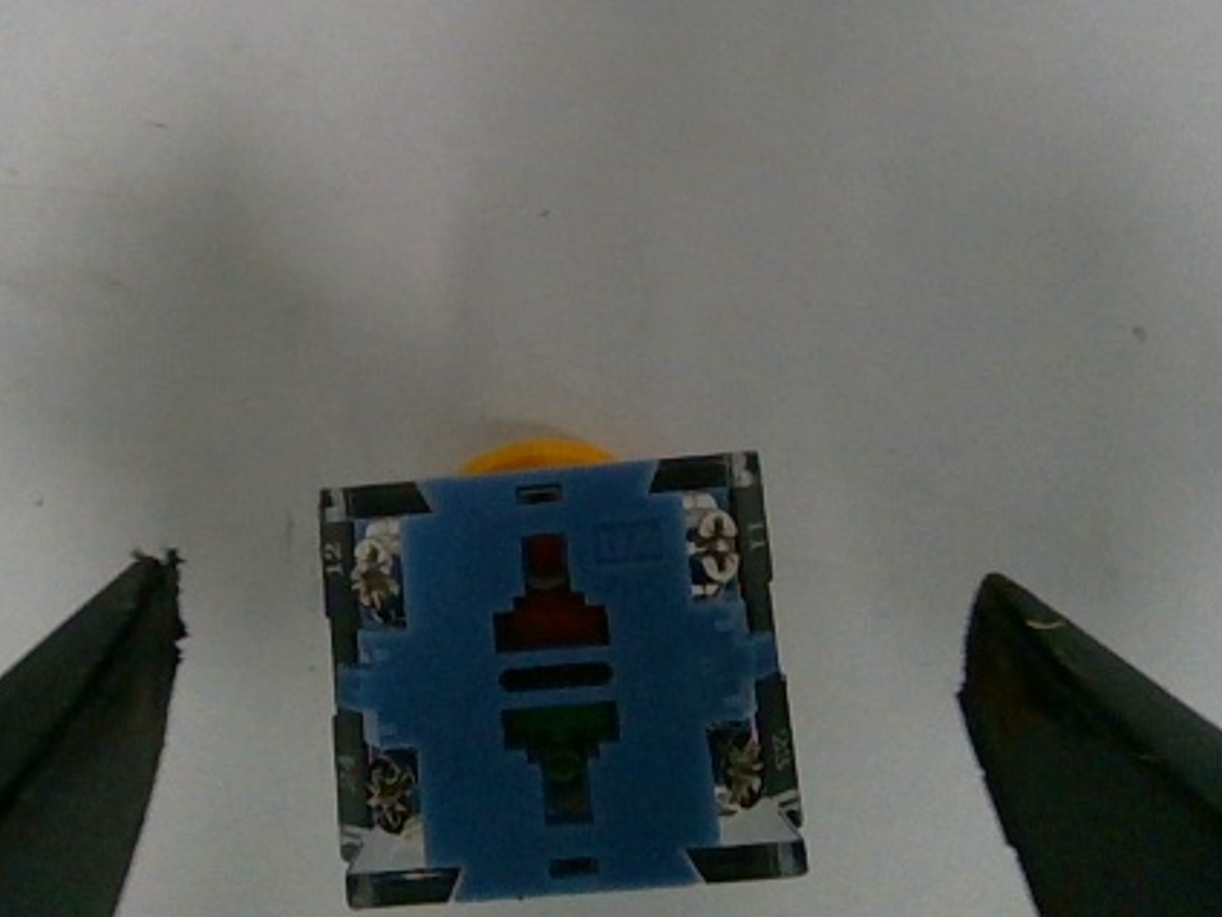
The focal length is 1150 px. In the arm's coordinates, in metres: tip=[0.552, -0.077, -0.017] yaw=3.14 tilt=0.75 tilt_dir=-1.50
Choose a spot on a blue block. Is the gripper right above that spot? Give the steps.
Blue block: at (560, 710)
Where the gripper would land: (555, 562)
Error right in the image: about -0.001 m
Error up in the image: about -0.011 m
Image right, in the arm's axes = (cos(yaw), sin(yaw)) = (cos(3.14), sin(3.14)) = (-1.000, 0.002)
Image up, in the arm's axes = (-sin(yaw), cos(yaw)) = (-0.002, -1.000)
Move = error right * image right + error up * image up = -0.001 * (-1.000, 0.002) + (-0.011) * (-0.002, -1.000) = (0.001, 0.011) m
Target = tip + move = (0.552, -0.077) + (0.001, 0.011) = (0.553, -0.066) m
Length of the move = sqrt(0.001^2 + 0.011^2) = 0.011 m
Lined up (within 0.02 m)? 0.011 < 0.02, so yes
